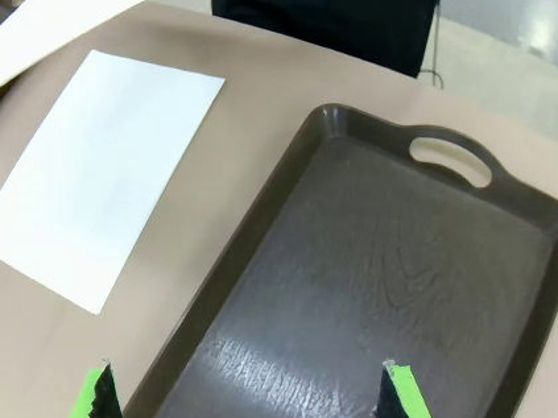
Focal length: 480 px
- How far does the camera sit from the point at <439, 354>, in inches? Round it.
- About 15 inches from the camera.
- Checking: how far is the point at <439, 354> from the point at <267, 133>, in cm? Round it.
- About 28 centimetres apart.
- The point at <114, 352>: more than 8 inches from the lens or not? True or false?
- True.
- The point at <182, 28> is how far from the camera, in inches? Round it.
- Roughly 23 inches.
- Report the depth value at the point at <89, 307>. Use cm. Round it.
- About 44 centimetres.
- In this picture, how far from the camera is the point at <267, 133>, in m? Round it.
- Estimated at 0.50 metres.
